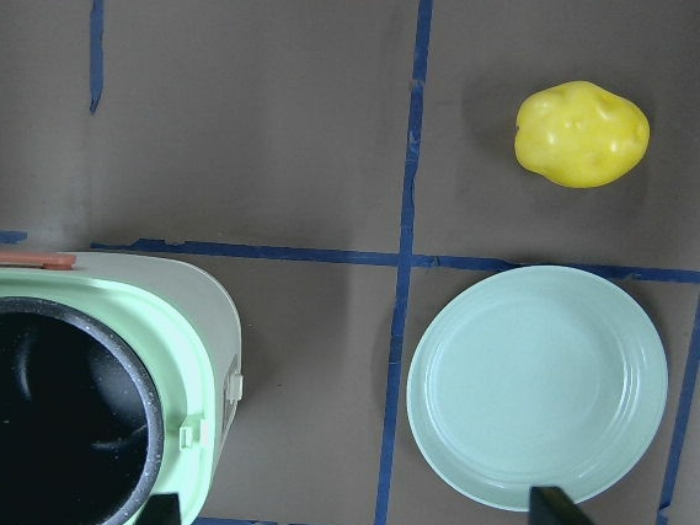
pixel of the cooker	x=197, y=357
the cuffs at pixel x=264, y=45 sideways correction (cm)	cuffs not visible
